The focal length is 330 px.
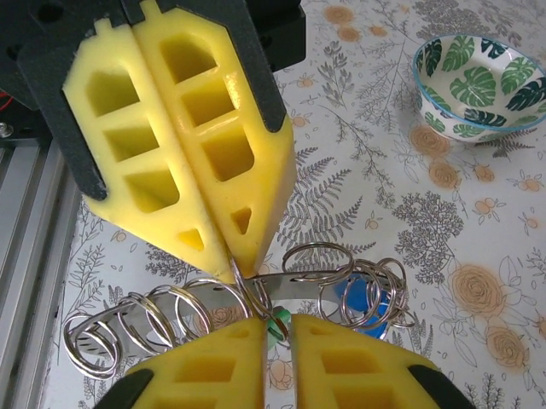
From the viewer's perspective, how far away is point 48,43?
0.075 m

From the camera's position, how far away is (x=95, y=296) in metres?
0.237

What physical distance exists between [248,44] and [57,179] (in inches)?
11.14

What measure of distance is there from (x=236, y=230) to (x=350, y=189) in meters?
0.227

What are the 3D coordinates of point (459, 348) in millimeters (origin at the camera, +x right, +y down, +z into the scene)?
(129, 101, 232)

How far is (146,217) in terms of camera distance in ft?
0.251

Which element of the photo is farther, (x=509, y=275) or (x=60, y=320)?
(x=509, y=275)

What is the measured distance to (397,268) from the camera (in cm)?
25.8

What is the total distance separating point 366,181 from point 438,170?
7.1 centimetres

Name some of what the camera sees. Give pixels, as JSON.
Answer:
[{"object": "keyring", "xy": [304, 282]}]

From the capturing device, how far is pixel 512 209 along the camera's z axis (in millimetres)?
290

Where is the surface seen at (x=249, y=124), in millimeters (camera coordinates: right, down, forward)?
(-6, -18, 76)

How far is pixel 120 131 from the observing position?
0.249 feet

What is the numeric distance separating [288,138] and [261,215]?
19mm

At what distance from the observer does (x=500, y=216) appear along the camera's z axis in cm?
28.7

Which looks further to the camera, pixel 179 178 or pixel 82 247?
pixel 82 247

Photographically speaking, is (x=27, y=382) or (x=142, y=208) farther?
(x=27, y=382)

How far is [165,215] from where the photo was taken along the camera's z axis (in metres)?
0.076
